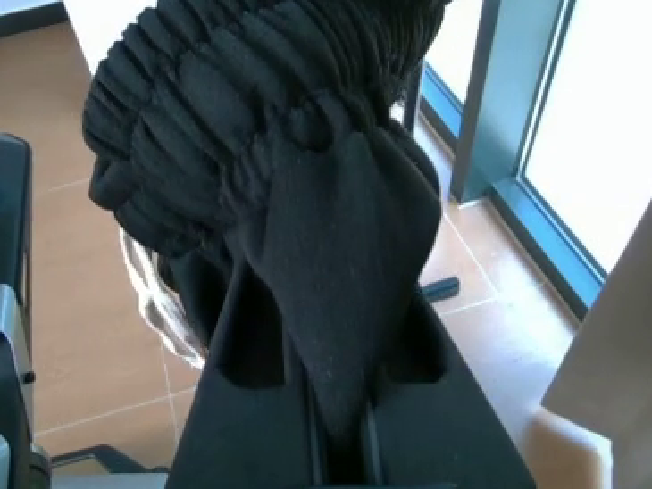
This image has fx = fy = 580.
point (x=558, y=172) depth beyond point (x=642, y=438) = 0.5 m
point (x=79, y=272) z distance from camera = 1.5 m
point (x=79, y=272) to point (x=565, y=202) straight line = 1.3 m
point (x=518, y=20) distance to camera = 1.3 m
